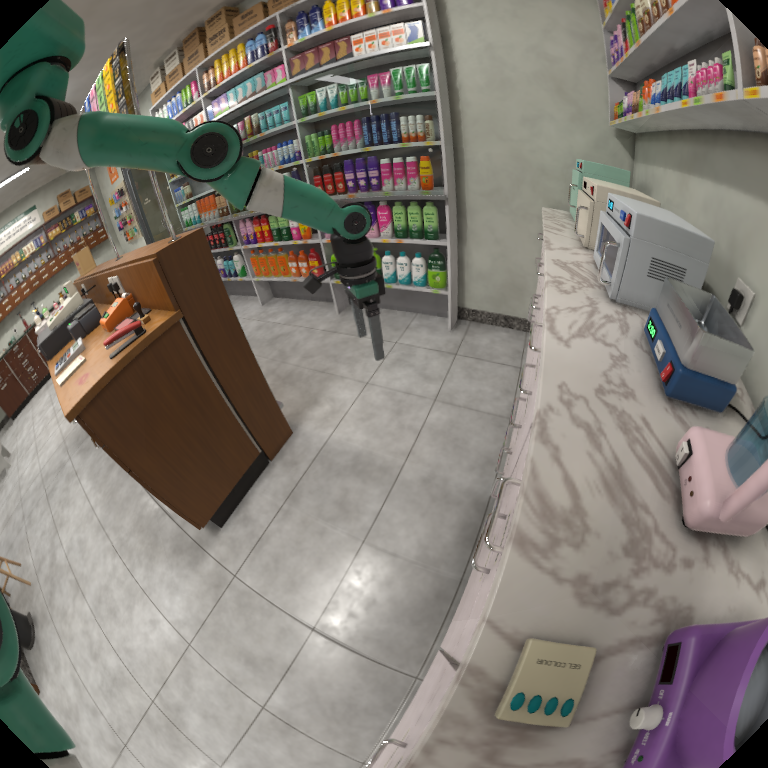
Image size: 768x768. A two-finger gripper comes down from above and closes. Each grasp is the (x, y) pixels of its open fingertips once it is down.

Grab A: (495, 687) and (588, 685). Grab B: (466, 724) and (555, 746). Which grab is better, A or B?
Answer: A

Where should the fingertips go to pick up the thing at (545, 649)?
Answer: [[500, 675], [589, 687]]

